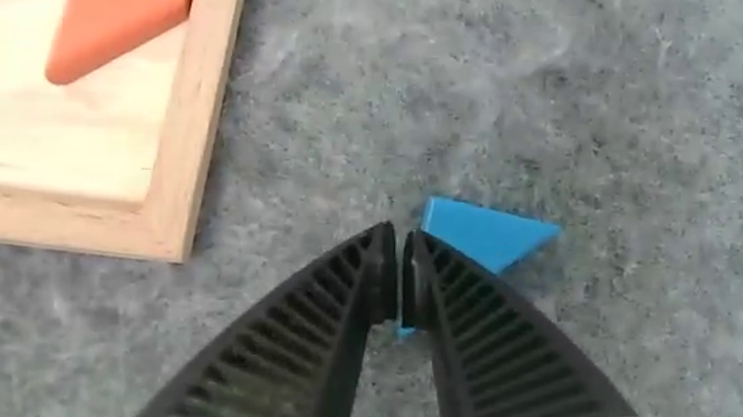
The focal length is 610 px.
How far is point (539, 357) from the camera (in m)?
0.09
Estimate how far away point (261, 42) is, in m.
0.16
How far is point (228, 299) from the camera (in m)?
0.14
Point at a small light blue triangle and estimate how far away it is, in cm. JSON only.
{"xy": [493, 230], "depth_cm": 15.1}
